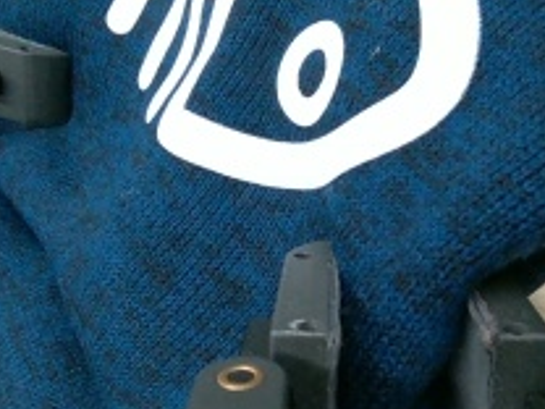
Would you say the surface at column 221, row 391 lies more than 140 millimeters from where the camera is? Write 1 for yes and 0 for no.

0

How far apart are the surface at column 250, row 38 and the blue knit at column 300, row 166 in real space, point to point, in millimetres? Number only.

41

Report the depth value at the surface at column 499, row 355. Give it in millimetres. Number only.

67

Give me the depth of the surface at column 365, row 247. Give it in millimetres. Number only.

89

What's the distance to the blue knit at column 300, row 166 from the camera position, in millimetres? Number only.

115

Can you tell me whether the surface at column 250, row 38 or the surface at column 512, row 74 is closer to the camera?

surface at column 512, row 74

How much distance separates the camera from the surface at column 407, row 100, in millimetres? Number only.

93

